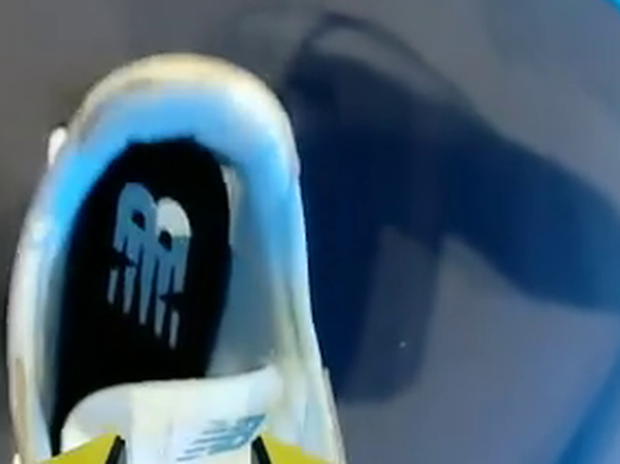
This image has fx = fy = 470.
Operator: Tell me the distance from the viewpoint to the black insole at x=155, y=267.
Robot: 0.160m
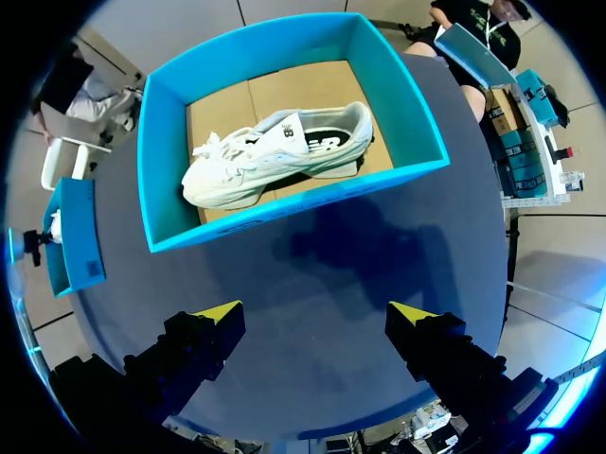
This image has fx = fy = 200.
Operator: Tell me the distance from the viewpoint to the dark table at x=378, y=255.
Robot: 0.330m
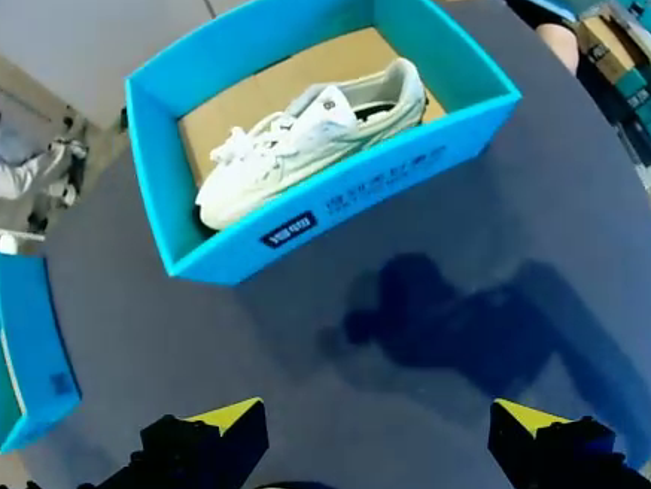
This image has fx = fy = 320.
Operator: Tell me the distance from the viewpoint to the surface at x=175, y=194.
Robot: 0.333m
